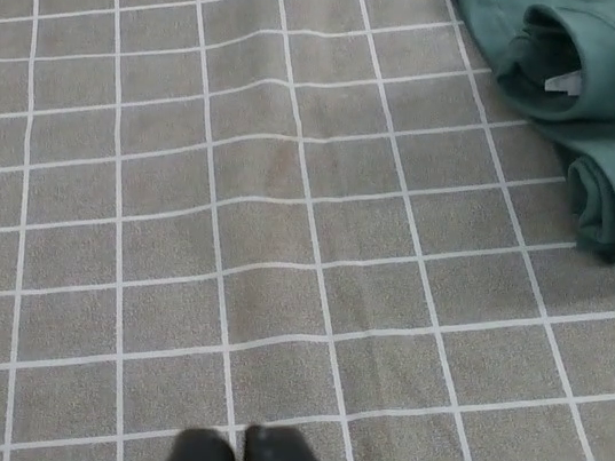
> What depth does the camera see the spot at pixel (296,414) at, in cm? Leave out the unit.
42.2
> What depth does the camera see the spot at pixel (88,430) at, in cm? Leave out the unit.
42.1
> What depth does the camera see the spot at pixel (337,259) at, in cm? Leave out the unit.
46.9
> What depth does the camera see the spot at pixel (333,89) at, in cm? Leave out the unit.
53.3
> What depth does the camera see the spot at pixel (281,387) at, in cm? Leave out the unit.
42.9
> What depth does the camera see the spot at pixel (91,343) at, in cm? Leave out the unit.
44.5
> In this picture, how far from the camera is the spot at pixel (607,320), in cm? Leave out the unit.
45.5
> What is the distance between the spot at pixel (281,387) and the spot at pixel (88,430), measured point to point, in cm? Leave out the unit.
8.2
